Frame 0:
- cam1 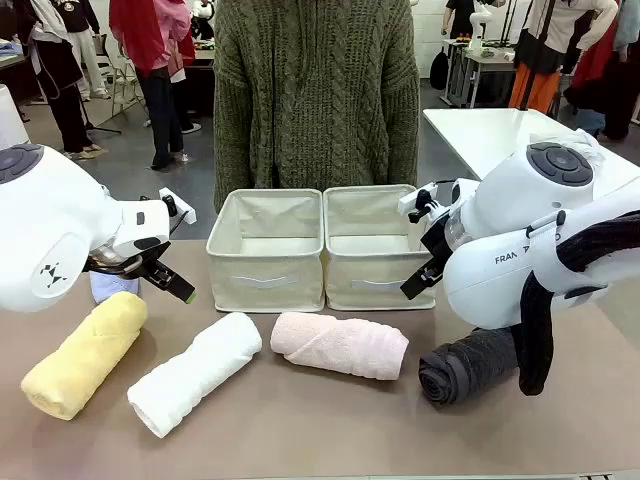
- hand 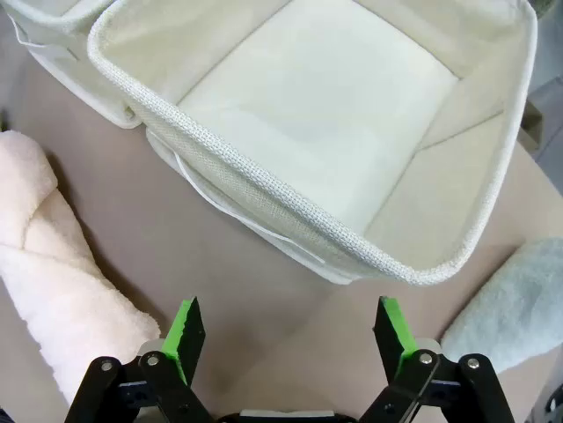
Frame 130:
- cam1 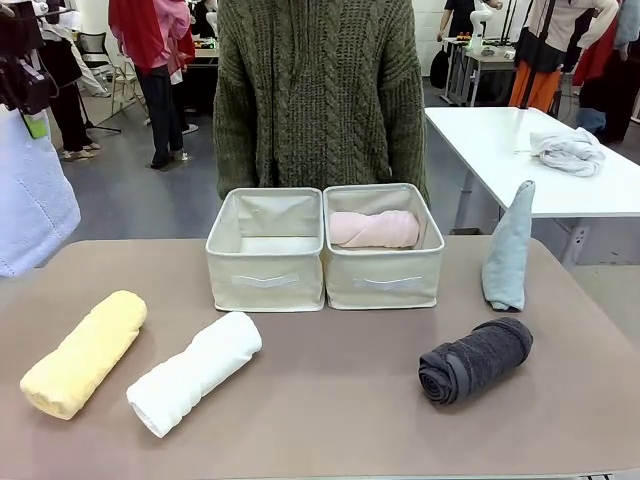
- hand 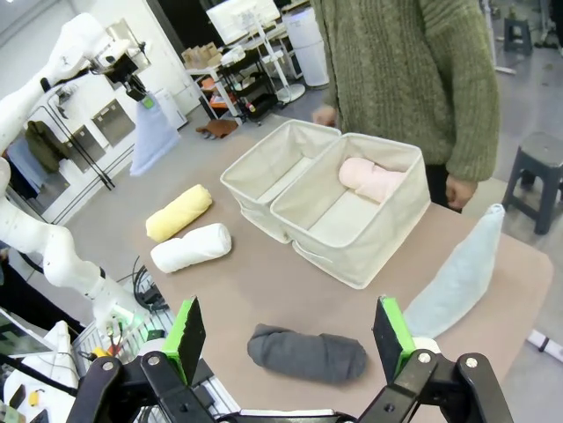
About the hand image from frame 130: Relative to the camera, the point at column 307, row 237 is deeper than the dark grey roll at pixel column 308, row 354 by 4.0 inches.
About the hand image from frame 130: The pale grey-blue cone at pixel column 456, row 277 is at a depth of 16.8 inches.
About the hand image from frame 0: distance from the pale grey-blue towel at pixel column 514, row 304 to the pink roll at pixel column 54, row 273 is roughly 13.5 inches
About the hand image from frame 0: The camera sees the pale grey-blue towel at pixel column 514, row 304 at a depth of 8.4 inches.
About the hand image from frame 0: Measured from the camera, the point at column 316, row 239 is 5.6 inches away.
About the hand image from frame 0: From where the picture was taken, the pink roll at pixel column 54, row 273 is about 6.1 inches away.
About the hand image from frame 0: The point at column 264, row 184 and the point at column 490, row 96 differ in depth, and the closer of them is the point at column 264, row 184.
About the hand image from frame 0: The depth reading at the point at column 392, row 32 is 11.7 inches.
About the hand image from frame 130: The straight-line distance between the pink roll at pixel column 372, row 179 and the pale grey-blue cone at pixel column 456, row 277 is 12.6 inches.
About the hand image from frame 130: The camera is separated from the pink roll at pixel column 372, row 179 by 27.0 inches.
